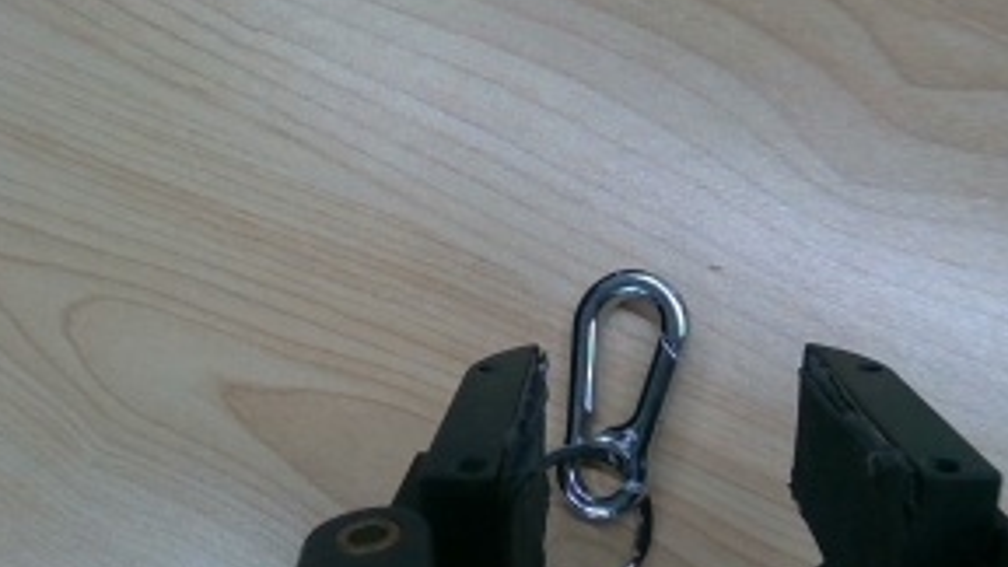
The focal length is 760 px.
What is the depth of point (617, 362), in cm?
15.7
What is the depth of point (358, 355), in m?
0.161
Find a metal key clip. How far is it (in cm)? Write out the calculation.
Location: (617, 446)
Edges: (581, 517), (644, 273)
Size in the image = sqrt((644 - 581)**2 + (517 - 273)**2) = 252 px
Physical size ~ 5.0 cm
Depth = focal length * physical size / size in the image = 760 * 5.0 / 252 = 15.1 cm
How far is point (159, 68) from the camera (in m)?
0.173
